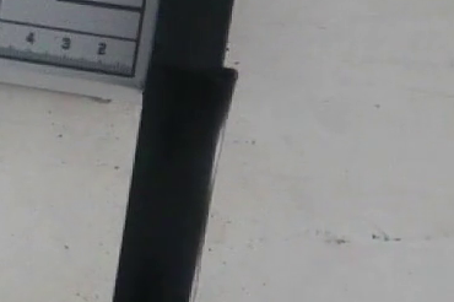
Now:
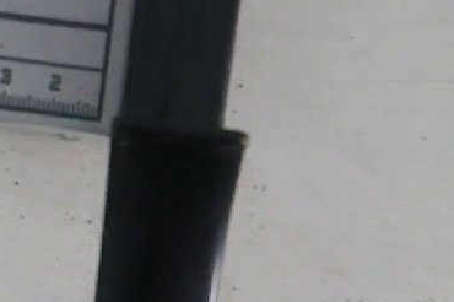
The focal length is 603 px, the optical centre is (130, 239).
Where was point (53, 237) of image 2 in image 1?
[88, 179]
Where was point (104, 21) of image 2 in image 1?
[139, 4]
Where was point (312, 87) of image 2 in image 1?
[291, 66]
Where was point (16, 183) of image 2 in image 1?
[60, 136]
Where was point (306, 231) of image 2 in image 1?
[285, 177]
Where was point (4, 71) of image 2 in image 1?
[65, 40]
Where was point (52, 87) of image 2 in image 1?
[99, 52]
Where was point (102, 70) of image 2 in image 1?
[136, 40]
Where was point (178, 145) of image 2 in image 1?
[196, 73]
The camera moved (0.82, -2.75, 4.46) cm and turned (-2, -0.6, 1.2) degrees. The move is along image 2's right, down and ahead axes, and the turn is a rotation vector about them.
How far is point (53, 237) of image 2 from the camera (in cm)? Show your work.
Same point in image 1: (88, 179)
Lens distortion: small
With the camera's turn undone = (88, 179) rotated by (2, 0.6, -1.2) degrees = (93, 159)
Disparity in y = 159 − 237 = -78 px
Pixels from centre = 159 − 239 = -80 px
Depth = (focal length × move down − pixels from centre × move ahead) ÷ disparity = (603 × (-2.75) − (-80) × 4.46) ÷ (-78) = (-1658.25 − (-356.8)) ÷ (-78) = -1301.45 ÷ (-78) = 16.7 cm
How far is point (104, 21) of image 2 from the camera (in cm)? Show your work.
Same point in image 1: (139, 4)
Lens distortion: small
With the camera's turn undone = (139, 4) rotated by (2, 0.6, -1.2) degrees = (140, -21)
Disparity in y = -21 − 21 = -42 px
Pixels from centre = -21 − 239 = -260 px
Depth = (focal length × move down − pixels from centre × move ahead) ÷ disparity = (603 × (-2.75) − (-260) × 4.46) ÷ (-42) = (-1658.25 − (-1159.6)) ÷ (-42) = -498.65 ÷ (-42) = 11.9 cm
